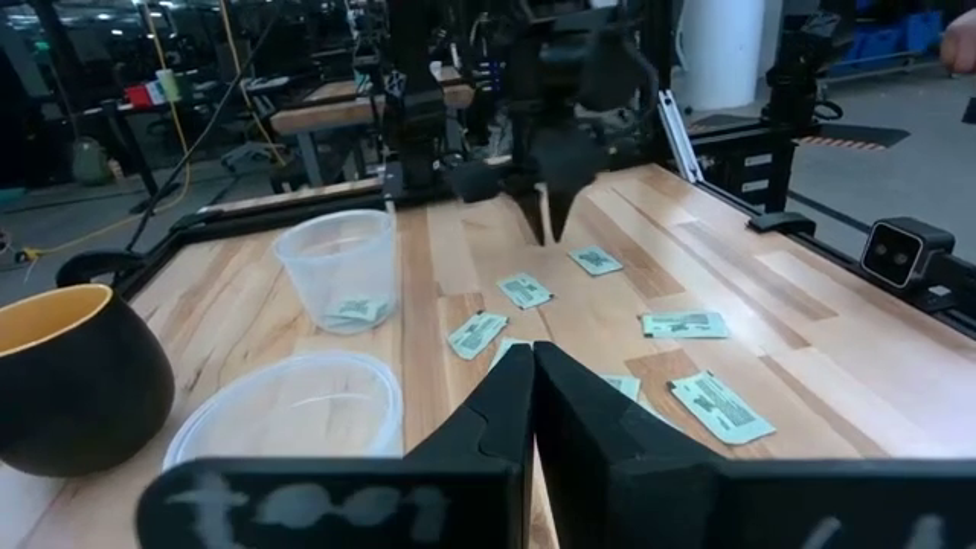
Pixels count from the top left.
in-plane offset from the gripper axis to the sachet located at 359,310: Left 12.9 cm, then down 12.1 cm.
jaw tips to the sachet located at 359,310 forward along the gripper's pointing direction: 30.7 cm.
